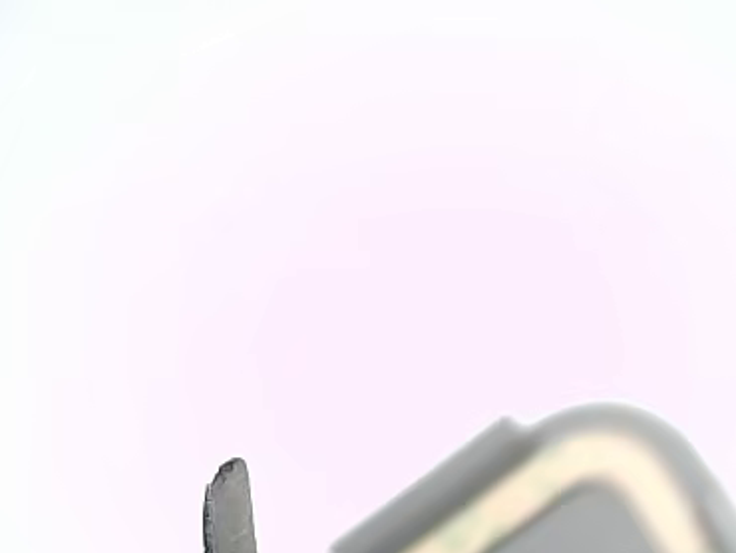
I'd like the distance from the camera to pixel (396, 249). 43.7 centimetres
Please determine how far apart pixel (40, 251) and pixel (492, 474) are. 21.6 centimetres
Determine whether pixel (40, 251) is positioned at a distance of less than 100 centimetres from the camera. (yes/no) yes
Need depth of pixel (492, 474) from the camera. 35.0 centimetres
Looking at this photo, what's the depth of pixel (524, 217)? 42.4 centimetres
